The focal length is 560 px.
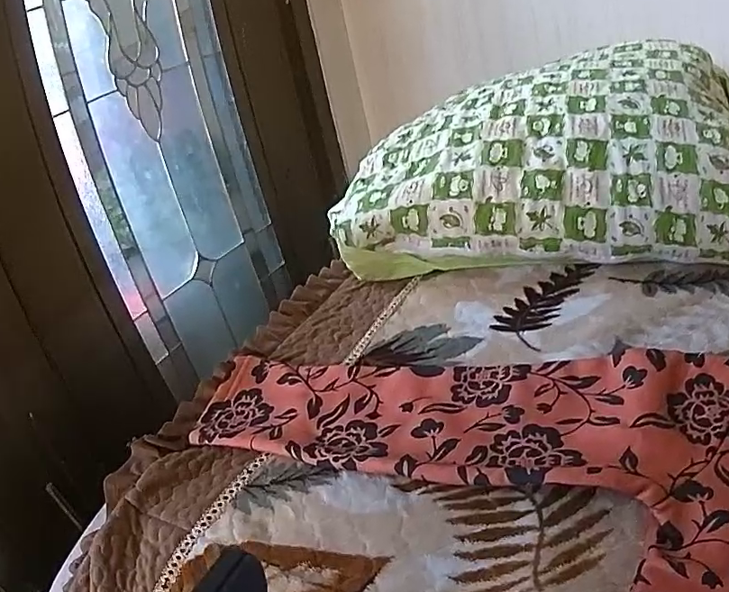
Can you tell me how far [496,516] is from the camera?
0.345 metres

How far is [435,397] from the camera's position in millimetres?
473

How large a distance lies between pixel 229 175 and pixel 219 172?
26mm

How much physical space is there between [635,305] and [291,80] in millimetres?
875

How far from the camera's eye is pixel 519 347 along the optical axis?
0.519m

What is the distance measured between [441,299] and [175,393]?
0.586m

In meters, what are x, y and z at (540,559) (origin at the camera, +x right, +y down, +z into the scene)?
(0.102, 0.158, 0.294)

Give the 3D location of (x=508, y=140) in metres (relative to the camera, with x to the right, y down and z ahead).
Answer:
(0.155, -0.181, 0.599)

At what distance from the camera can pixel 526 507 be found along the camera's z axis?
1.122 feet

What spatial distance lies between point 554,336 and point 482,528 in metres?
0.235

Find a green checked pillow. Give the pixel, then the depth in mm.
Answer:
[564, 173], 560 mm

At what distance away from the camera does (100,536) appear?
409 mm

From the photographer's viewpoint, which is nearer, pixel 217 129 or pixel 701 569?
pixel 701 569

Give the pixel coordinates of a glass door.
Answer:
[123, 47]

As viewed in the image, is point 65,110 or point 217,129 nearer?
point 65,110

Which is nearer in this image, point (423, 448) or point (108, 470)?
point (423, 448)

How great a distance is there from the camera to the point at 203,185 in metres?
0.996

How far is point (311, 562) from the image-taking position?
0.349m

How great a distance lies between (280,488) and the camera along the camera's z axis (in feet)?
1.399
